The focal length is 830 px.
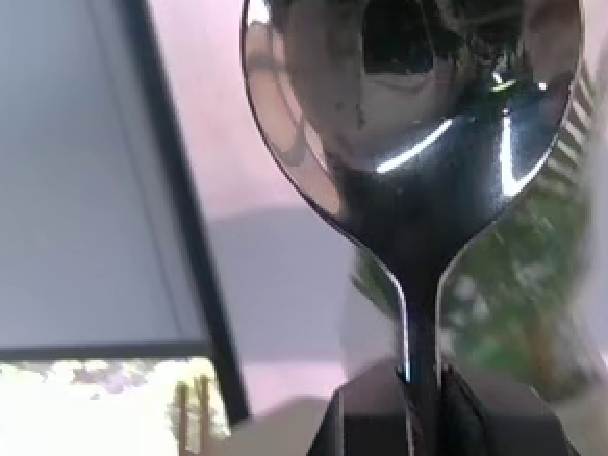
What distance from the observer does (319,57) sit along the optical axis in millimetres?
113

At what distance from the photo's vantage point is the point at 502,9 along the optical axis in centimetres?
11.1

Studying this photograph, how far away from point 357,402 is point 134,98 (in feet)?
3.678

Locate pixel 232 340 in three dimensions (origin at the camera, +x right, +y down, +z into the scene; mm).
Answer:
(-102, 160, 1157)

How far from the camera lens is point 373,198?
111mm

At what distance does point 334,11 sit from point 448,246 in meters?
0.034

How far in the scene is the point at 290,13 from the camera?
0.369ft

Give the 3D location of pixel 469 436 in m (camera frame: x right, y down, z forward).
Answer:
(0.016, 0.021, 0.079)

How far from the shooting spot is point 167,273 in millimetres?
1220

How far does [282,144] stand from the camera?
113 mm

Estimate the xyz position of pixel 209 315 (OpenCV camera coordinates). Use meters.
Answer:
(-0.137, 0.128, 1.184)

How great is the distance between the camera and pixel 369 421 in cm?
8.2

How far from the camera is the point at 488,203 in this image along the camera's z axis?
110 millimetres

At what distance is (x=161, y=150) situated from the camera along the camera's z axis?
1155 millimetres
